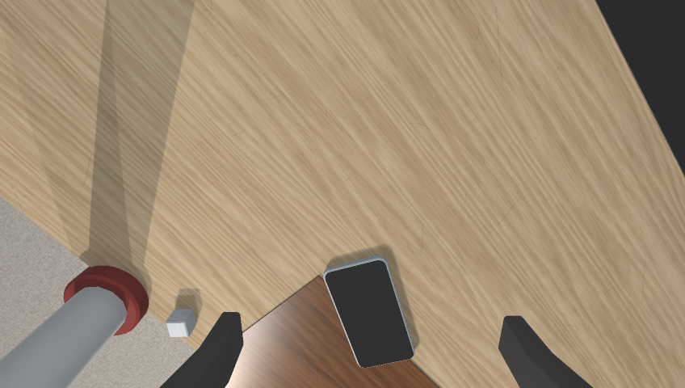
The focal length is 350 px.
How far ahead along the tool axis is the cube at column 181, row 322 from the TCP, in centimetres?
21.4 centimetres
I'd like the distance from the camera to the phone at column 370, row 311. Measure in centimetres.
41.2 centimetres
Wrist camera view: which way, up or down, to aim the gripper at the point at column 48, row 40?
up
how far do the fingers have to go forward to get to the point at column 231, row 385
Measure in centimetres.
24.1 centimetres
From the fingertips, how far forward (along the gripper axis) is the point at column 199, row 319, in centimetres?
23.8 centimetres
does the tool need to go right to center on the cube at column 181, row 322
no
How far must the end effector move forward until its tips are level with the point at column 48, row 40, in centimetres?
22.5 centimetres
